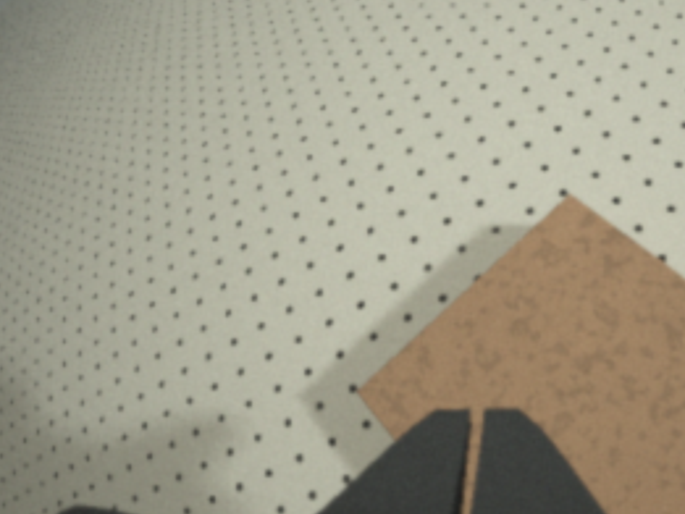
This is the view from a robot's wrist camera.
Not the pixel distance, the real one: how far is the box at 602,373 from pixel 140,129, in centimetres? ~35.8 centimetres
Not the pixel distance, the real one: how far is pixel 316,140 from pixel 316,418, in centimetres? ~14.7 centimetres
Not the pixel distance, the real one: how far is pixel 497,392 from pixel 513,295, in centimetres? ~3.3 centimetres
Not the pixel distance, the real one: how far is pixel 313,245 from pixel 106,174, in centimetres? ~21.3 centimetres
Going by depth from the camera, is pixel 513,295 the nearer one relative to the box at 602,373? No.
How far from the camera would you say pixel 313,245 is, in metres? That's 0.257 metres.
